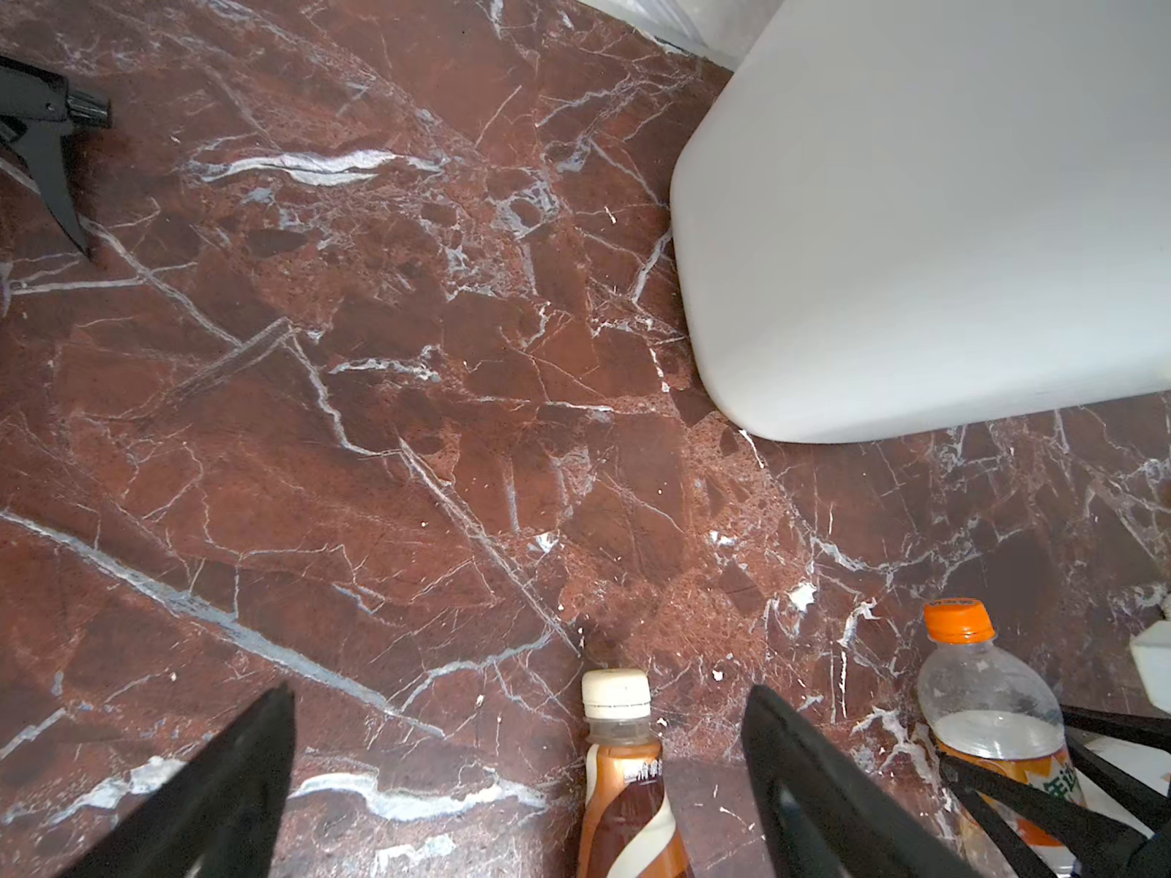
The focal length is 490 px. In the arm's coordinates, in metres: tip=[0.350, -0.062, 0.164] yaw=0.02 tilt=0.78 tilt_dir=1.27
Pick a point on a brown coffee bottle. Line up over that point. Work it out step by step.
Brown coffee bottle: at (630, 843)
Spot straight below the gripper: (417, 638)
Gap right in the picture ≈ 0.088 m
Gap up in the picture ≈ -0.075 m
Picture right, in the arm's axes = (cos(yaw), sin(yaw)) = (cos(0.02), sin(0.02)) = (1.000, 0.020)
Picture up, in the arm's axes = (-sin(yaw), cos(yaw)) = (-0.020, 1.000)
Move = gap right · picture right + gap up · picture up = 0.088 · (1.000, 0.020) + (-0.075) · (-0.020, 1.000) = (0.089, -0.073) m
Target = tip + move = (0.350, -0.062) + (0.089, -0.073) = (0.439, -0.135) m
Length of the move = √(0.089² + (-0.073)²) = 0.115 m
Lined up already (within 0.02 m)? 0.115 ≥ 0.02, so no
